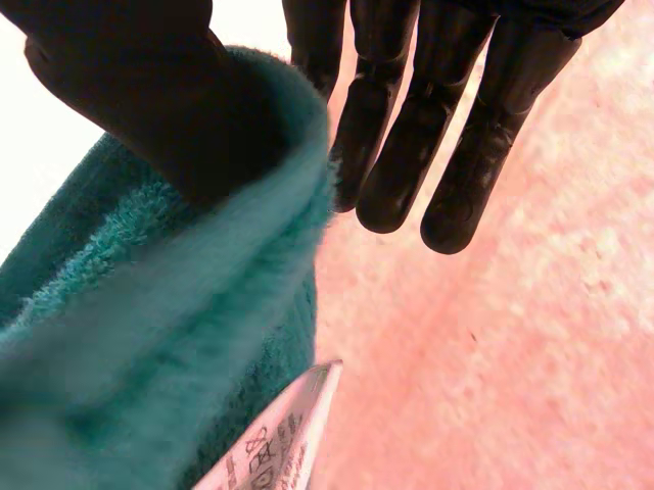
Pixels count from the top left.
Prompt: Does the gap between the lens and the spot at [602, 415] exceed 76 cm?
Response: no

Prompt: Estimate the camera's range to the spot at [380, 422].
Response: 60.8 cm from the camera.

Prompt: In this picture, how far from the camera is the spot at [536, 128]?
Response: Depth: 63.9 cm.

